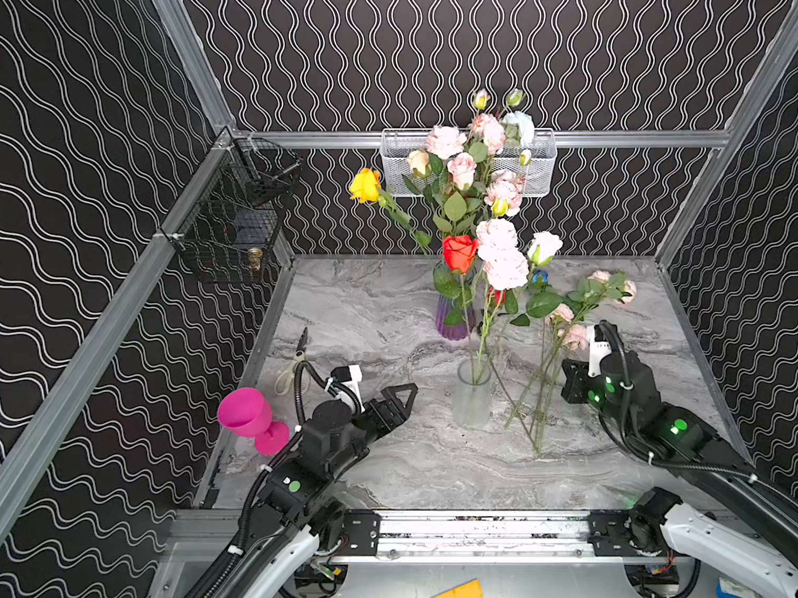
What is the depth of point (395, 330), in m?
1.057
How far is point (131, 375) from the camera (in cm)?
66.4
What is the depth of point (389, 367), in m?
0.986
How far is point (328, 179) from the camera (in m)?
1.061
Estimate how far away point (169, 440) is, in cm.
76.0
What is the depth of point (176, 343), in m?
0.775
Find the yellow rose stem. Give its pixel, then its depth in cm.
(364, 183), 77.7 cm
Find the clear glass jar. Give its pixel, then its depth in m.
(473, 388), 0.815 m
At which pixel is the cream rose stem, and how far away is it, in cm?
(418, 161), 81.0 cm
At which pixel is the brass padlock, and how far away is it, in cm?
(254, 253), 82.9 cm
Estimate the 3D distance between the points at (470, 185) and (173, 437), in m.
0.756
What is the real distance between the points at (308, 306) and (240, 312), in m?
0.172
